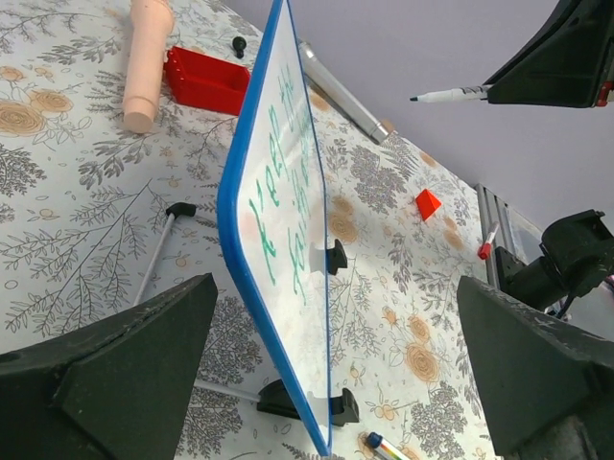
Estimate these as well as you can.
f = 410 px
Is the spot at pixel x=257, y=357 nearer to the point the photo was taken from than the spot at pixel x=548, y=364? no
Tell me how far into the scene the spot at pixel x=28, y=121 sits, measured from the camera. around 34.8 cm
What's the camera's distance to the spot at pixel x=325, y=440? around 24.9 cm
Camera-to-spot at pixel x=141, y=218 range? around 34.1 cm
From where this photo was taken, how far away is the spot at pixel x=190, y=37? around 58.6 cm
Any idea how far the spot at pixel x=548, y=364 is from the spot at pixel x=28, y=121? around 39.9 cm
